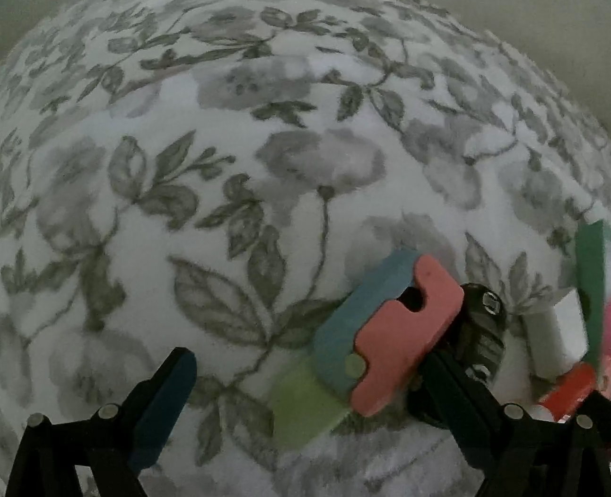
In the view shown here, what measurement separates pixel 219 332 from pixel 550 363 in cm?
17.9

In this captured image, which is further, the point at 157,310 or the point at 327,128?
the point at 327,128

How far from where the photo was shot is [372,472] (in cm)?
10.5

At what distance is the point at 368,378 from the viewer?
0.102m

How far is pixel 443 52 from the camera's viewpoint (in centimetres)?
20.5

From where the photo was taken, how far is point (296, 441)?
0.323 ft

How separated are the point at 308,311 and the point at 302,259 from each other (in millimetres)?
24

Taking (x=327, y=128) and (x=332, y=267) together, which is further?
(x=327, y=128)

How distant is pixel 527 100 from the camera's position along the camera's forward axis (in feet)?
0.670

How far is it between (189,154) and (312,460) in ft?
0.545

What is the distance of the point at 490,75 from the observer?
0.673ft

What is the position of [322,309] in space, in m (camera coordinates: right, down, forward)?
(0.007, 0.027, 0.128)

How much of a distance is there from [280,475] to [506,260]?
0.556ft

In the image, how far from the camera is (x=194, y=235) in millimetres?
133

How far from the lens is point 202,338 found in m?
0.119

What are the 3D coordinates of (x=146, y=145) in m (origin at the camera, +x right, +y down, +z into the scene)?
(-0.093, -0.062, 0.146)

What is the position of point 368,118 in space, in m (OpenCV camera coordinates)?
(0.038, -0.079, 0.161)

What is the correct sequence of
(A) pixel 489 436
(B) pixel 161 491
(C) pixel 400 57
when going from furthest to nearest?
1. (C) pixel 400 57
2. (B) pixel 161 491
3. (A) pixel 489 436

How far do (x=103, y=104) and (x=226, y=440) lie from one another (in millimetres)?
229

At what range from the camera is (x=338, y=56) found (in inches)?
6.72

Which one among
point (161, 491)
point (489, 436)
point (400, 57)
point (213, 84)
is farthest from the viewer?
point (400, 57)

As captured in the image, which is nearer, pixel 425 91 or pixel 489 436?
pixel 489 436

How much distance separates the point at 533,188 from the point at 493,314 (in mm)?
119
